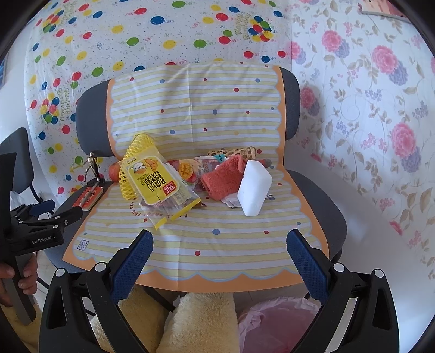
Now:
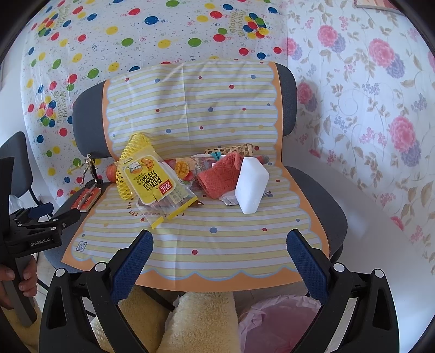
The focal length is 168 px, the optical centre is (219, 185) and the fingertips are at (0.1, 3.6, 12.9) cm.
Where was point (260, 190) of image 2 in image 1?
[262, 193]
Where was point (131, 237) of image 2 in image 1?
[132, 237]
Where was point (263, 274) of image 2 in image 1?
[264, 276]
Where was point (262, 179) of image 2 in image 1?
[264, 183]
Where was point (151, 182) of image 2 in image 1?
[154, 183]
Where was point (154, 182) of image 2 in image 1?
[158, 182]
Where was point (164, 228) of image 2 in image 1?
[167, 229]
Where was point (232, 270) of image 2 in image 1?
[233, 271]
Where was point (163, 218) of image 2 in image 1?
[166, 219]
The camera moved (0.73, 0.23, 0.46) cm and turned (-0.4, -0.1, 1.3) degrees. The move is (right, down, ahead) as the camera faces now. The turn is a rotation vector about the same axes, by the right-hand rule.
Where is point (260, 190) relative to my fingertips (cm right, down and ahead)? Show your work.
Match in image 1: (262, 193)
Lens distortion: small
With the camera's turn undone = (262, 193) rotated by (0.4, 0.1, -1.3) degrees = (262, 191)
Parallax in x = 262 − 260 = 2 px, too small to triangulate
Depth ≈ 31.8 cm
Right of the camera = (x − centre x) × depth / focal length = (260 − 219) × 31.8 / 168 = 7.8 cm
Down from the camera = (y − centre y) × depth / focal length = (190 − 185) × 31.8 / 168 = 0.9 cm
From the fingertips = (right, down, depth) − fingertips = (7.8, 0.9, 31.8) − (0.1, 3.6, 12.9) = (7.7, -2.7, 18.9) cm
Would closing now pinch that exact spot? no
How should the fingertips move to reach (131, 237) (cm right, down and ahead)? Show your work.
Match in image 1: (132, 237)
Lens distortion: too large to triangulate
Depth ≈ 29.5 cm
Right of the camera ≈ -17.7 cm
Down from the camera ≈ 10.5 cm
From the fingertips = (right, down, depth) − fingertips = (-17.7, 10.5, 29.5) − (0.1, 3.6, 12.9) = (-17.8, 6.9, 16.6) cm
Would closing now pinch that exact spot? no
